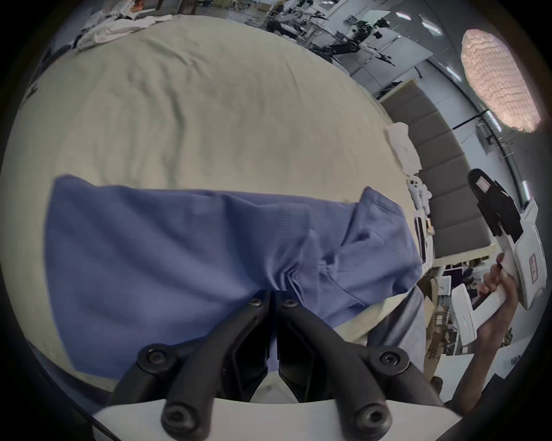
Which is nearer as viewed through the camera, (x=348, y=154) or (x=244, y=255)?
(x=244, y=255)

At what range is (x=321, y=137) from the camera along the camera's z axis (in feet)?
0.788

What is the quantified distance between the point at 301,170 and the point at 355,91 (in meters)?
0.746

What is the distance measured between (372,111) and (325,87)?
1.283 ft

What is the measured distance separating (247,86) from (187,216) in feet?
0.731

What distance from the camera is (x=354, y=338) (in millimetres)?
170

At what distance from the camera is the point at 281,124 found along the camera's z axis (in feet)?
0.659

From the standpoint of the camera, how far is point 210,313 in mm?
100

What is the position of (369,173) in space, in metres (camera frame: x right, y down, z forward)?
(0.199, -0.101, 0.301)

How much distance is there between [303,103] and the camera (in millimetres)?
249

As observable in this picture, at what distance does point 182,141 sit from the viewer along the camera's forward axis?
0.422 feet

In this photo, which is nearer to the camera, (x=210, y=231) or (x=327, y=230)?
(x=210, y=231)

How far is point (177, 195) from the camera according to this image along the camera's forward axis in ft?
0.349

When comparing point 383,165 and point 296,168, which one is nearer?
point 296,168

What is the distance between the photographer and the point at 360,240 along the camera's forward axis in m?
0.181

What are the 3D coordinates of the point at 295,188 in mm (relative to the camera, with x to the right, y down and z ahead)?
(22, -36, 181)

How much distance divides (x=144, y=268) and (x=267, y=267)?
9.1 centimetres

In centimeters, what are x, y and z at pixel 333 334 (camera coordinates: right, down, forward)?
(2.6, 5.1, 5.8)

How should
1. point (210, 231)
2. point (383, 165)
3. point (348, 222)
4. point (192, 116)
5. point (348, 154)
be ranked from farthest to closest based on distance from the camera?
point (383, 165) → point (348, 154) → point (348, 222) → point (192, 116) → point (210, 231)

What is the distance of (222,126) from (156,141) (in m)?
0.073

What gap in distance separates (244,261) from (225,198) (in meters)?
0.051

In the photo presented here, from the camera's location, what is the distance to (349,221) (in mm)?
188

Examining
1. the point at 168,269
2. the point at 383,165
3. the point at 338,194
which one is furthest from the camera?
the point at 383,165
